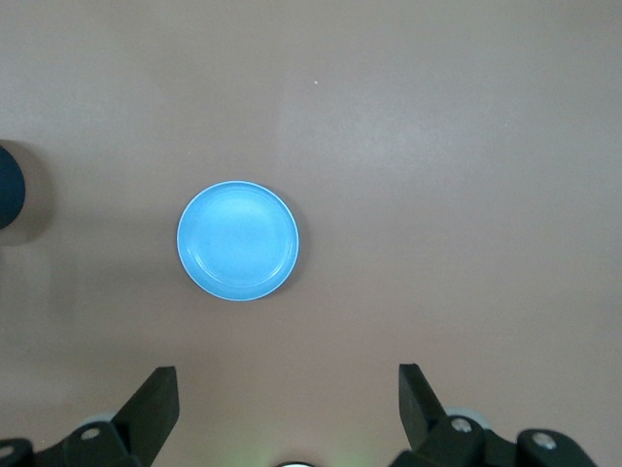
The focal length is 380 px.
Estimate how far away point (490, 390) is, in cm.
68.2
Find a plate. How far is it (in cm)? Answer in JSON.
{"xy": [237, 240], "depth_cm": 62.7}
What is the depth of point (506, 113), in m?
0.60
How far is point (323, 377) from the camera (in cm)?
67.7
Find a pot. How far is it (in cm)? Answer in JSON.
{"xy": [8, 185], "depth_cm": 58.2}
